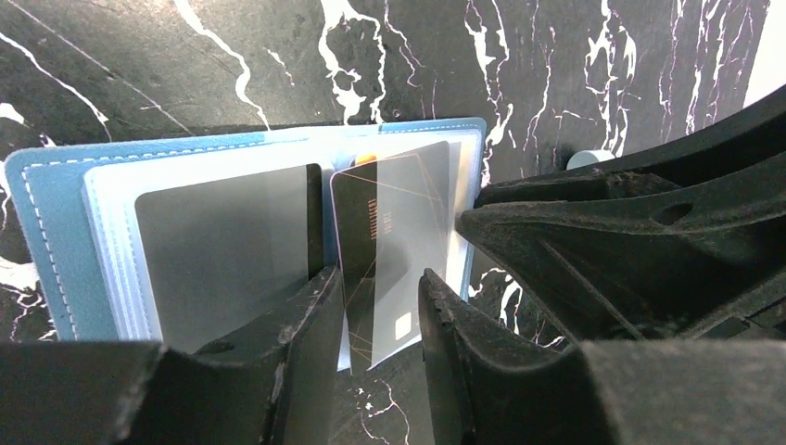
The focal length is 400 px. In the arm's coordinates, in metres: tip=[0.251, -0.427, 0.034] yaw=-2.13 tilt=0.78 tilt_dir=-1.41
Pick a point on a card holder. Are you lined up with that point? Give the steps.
Card holder: pixel (80, 184)
Spot straight below the gripper: (377, 272)
Offset right in the image ~ -0.080 m
Offset up in the image ~ 0.045 m
Image right, in the arm's axes = (cos(yaw), sin(yaw)) = (cos(-2.13), sin(-2.13)) = (-0.531, -0.848)
Image up, in the arm's axes = (-sin(yaw), cos(yaw)) = (0.848, -0.531)
Move = offset right * image right + offset up * image up = -0.080 * (-0.531, -0.848) + 0.045 * (0.848, -0.531) = (0.081, 0.044) m
Target = tip + move = (0.251, -0.427) + (0.081, 0.044) = (0.332, -0.383) m
Distance to move = sqrt(0.081**2 + 0.044**2) = 0.092 m
Lined up (within 0.02 m)? 0.092 >= 0.02, so no
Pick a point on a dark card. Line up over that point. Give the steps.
Dark card: pixel (230, 231)
Spot straight below the gripper: (377, 272)
Offset right in the image ~ -0.049 m
Offset up in the image ~ 0.027 m
Image right, in the arm's axes = (cos(yaw), sin(yaw)) = (cos(-2.13), sin(-2.13)) = (-0.531, -0.848)
Image up, in the arm's axes = (-sin(yaw), cos(yaw)) = (0.848, -0.531)
Move = offset right * image right + offset up * image up = -0.049 * (-0.531, -0.848) + 0.027 * (0.848, -0.531) = (0.049, 0.027) m
Target = tip + move = (0.251, -0.427) + (0.049, 0.027) = (0.300, -0.400) m
Distance to move = sqrt(0.049**2 + 0.027**2) = 0.056 m
Lined up already (within 0.02 m)? 0.056 >= 0.02, so no
